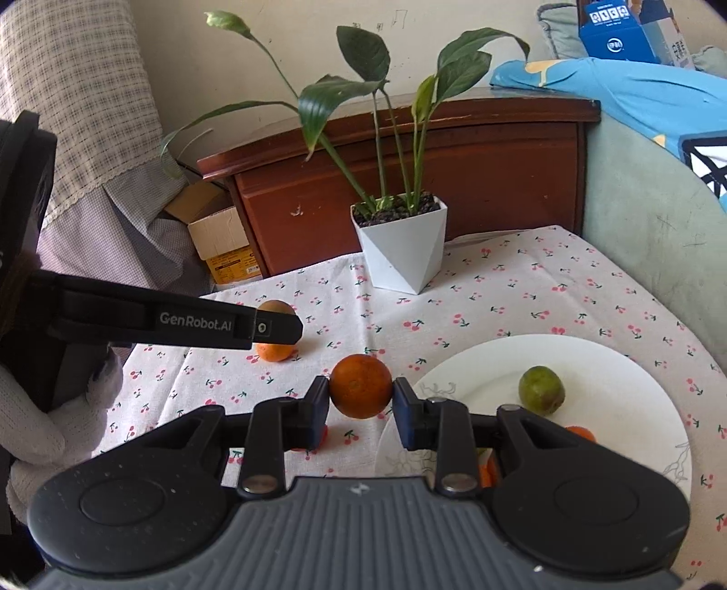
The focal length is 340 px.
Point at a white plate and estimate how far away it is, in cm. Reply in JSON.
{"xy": [612, 398], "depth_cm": 17.7}
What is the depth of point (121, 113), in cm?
39.9
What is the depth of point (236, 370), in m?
0.299
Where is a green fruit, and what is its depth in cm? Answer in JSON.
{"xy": [541, 390], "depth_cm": 17.8}
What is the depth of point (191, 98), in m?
0.624
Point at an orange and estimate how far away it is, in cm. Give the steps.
Pixel: (359, 385)
Endpoints: (361, 354), (361, 418)
Apparent size = 418 - 354 = 64 px
Actual size ≈ 2.7 cm
Depth = focal length × actual size / apparent size = 340 × 2.7 / 64 = 14.3 cm
